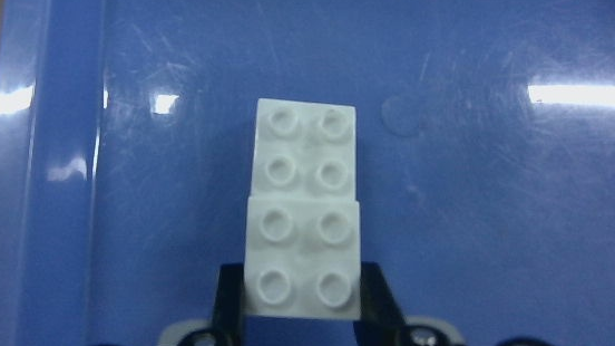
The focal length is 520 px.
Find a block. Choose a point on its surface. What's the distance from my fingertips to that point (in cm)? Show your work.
Where the fingertips would meet: at (299, 299), depth: about 16.0 cm
Block: at (301, 265), depth: about 14.3 cm
Ahead = object depth - fingertip depth = 14.3 - 16.0 = -1.7 cm
Right of the fingertips: about -0.1 cm
Down from the fingertips: about -1.6 cm
Distance = sqrt(ahead^2 + right^2 + down^2) = sqrt((-1.7)^2 + (-0.1)^2 + (-1.6)^2) = 2.3 cm
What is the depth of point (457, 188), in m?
0.180
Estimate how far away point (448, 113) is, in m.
0.190
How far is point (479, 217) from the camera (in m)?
0.177
